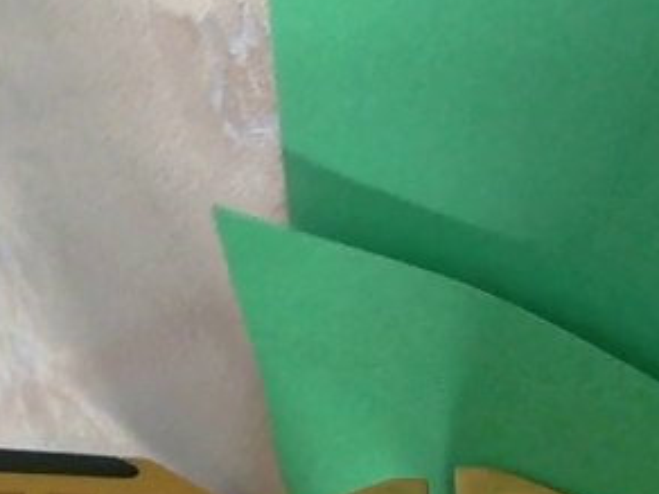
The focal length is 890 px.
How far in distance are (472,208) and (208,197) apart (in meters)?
0.05

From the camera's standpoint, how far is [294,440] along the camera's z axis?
12.1cm

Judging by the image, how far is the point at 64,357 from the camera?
0.21 m

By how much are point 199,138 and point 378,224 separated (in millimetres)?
37

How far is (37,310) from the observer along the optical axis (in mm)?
218

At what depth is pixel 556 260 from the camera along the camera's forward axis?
0.08 metres

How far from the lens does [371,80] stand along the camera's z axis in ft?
0.30

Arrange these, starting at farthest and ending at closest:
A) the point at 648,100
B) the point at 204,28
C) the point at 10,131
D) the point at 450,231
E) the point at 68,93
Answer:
the point at 10,131, the point at 68,93, the point at 204,28, the point at 450,231, the point at 648,100

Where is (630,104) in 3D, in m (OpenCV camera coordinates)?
(0.024, -0.011, 0.069)

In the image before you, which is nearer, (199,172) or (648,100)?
(648,100)

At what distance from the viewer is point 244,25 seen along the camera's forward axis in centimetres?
10.7

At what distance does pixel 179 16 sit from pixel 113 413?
11.0 cm

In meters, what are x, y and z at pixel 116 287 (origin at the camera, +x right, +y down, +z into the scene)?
(-0.039, 0.007, 0.173)

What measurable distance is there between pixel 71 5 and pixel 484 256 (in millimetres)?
87

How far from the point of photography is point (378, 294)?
0.09 metres

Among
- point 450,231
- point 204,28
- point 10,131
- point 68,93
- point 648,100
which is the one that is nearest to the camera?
point 648,100

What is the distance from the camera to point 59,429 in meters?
0.24

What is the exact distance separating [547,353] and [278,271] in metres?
0.04

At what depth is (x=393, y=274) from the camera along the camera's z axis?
91mm

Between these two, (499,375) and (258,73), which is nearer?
(499,375)

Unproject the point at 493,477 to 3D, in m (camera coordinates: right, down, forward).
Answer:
(0.016, 0.023, 0.088)

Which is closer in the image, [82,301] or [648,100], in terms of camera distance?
[648,100]

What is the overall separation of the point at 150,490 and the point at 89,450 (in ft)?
0.27
